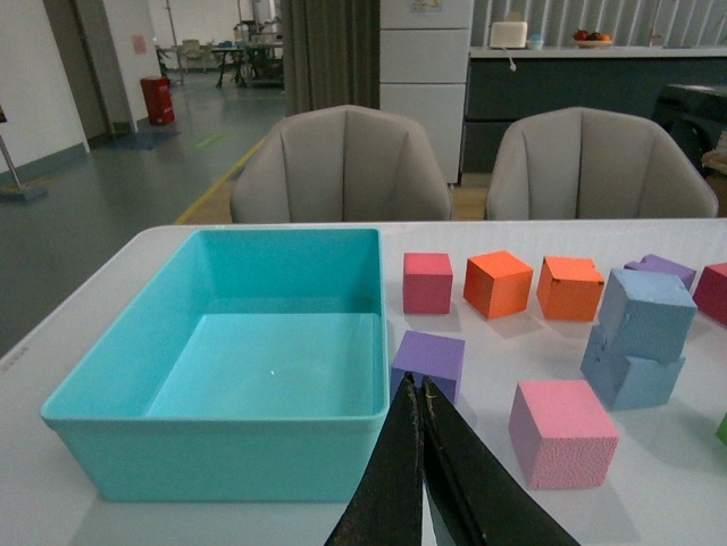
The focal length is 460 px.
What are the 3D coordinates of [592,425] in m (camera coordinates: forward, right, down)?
(0.338, 0.172, 0.110)

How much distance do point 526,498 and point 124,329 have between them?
415 mm

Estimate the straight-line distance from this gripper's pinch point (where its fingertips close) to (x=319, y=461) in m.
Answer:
0.248

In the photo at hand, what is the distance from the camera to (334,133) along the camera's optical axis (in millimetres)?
1043

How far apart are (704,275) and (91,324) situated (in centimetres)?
78.9

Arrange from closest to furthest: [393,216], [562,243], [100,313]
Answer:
[100,313] → [562,243] → [393,216]

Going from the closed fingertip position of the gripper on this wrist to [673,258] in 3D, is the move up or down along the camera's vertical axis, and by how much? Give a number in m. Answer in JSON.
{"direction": "up", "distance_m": 0.055}

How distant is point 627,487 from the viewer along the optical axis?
36.7 cm

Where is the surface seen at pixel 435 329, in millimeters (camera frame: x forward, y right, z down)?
(563, 88, 61)

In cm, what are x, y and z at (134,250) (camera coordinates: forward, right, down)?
(77.5, -39.4, -5.0)

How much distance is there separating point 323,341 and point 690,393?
1.285 feet

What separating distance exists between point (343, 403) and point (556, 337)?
27.2 centimetres

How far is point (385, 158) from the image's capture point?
1.014 metres

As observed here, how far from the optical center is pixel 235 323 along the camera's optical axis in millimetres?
574

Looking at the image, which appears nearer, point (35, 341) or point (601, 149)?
point (35, 341)

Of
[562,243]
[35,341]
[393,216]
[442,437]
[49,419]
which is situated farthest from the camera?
[393,216]

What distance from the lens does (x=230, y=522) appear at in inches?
13.61

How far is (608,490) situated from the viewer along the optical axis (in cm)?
36.3

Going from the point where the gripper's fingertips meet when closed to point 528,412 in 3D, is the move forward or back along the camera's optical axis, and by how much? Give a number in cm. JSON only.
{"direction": "forward", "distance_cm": 25.4}

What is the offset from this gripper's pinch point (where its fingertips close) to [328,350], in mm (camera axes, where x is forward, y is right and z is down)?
(423, -50, 61)

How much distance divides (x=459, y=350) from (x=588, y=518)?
0.533 feet

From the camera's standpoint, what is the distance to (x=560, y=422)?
1.123ft

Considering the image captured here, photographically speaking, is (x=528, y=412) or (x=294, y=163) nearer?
(x=528, y=412)

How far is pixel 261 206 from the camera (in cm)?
100.7

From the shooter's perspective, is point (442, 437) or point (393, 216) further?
point (393, 216)

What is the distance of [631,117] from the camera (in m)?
1.041

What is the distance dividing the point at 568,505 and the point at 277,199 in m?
0.851
